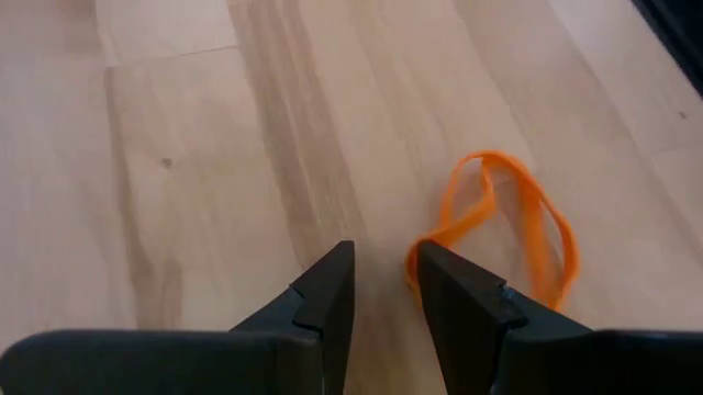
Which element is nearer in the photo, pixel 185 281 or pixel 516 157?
pixel 185 281

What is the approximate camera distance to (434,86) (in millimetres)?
139

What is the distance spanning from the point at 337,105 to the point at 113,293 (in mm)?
92

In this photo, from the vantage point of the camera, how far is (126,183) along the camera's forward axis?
11.1cm

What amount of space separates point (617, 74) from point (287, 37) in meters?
0.142

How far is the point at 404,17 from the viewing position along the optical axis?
150mm

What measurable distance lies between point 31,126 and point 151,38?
49 mm

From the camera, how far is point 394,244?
0.115 metres

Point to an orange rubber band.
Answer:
[505, 225]

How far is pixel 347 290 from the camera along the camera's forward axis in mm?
81

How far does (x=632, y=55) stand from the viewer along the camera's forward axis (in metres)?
0.159

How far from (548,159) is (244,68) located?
119 mm

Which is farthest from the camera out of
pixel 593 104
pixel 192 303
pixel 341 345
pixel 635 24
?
pixel 635 24

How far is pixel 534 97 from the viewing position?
143 millimetres

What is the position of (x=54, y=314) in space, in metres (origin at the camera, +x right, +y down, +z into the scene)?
(-0.082, 0.031, 0.096)

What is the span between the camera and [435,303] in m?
0.091

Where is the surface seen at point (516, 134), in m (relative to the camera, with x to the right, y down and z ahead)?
(0.062, -0.025, 0.136)

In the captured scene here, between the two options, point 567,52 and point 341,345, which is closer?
point 341,345
